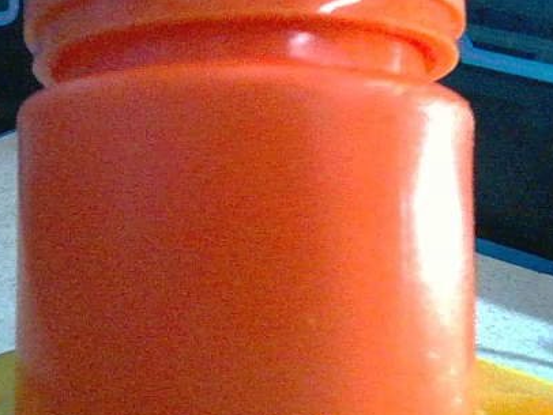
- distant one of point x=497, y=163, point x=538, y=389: point x=497, y=163
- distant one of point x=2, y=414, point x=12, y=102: point x=12, y=102
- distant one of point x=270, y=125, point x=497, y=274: point x=497, y=274
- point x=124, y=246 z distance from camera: 48 millimetres
